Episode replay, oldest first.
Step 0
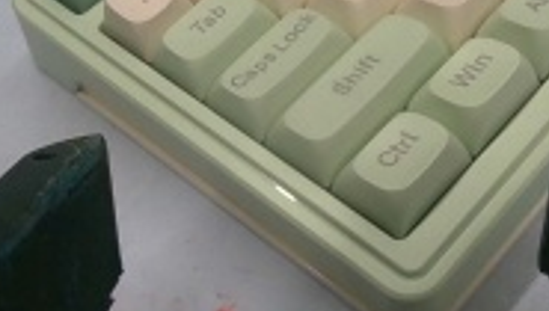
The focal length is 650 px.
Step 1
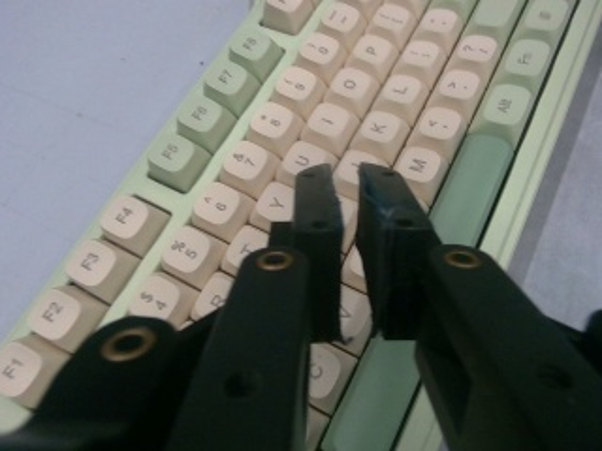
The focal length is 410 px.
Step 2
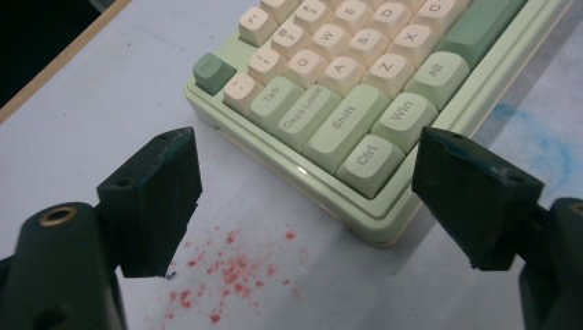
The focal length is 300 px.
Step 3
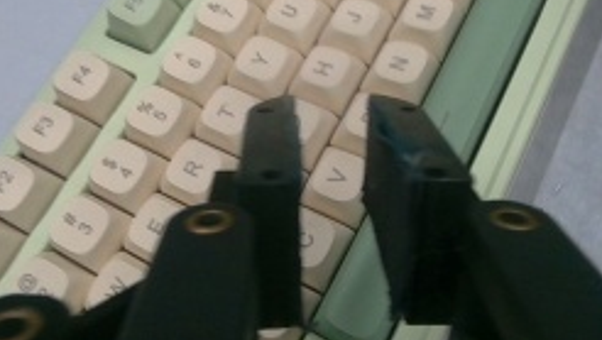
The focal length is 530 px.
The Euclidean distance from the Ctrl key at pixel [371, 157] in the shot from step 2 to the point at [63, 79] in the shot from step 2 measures 34.1cm.
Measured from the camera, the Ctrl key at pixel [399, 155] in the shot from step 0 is 12.2cm away.
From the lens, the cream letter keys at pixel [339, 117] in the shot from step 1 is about 15.2cm away.
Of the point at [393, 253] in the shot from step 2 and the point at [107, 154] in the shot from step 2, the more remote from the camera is the point at [107, 154] in the shot from step 2.
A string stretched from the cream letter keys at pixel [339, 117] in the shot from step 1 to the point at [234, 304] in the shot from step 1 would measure 10.4cm.
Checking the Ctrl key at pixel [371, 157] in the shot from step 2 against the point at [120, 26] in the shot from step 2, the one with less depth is the Ctrl key at pixel [371, 157] in the shot from step 2.
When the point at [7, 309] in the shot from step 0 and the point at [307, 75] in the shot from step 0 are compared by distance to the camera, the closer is the point at [7, 309] in the shot from step 0.
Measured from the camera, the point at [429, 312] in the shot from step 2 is 10.9cm away.
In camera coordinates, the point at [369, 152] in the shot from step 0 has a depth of 12.4cm.
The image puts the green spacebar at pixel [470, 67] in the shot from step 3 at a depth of 14.6cm.
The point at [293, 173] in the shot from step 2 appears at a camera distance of 13.0cm.
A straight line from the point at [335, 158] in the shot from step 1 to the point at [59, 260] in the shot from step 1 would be 13.6cm long.
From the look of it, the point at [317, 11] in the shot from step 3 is 16.2cm from the camera.
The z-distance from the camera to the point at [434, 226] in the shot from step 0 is 11.9cm.
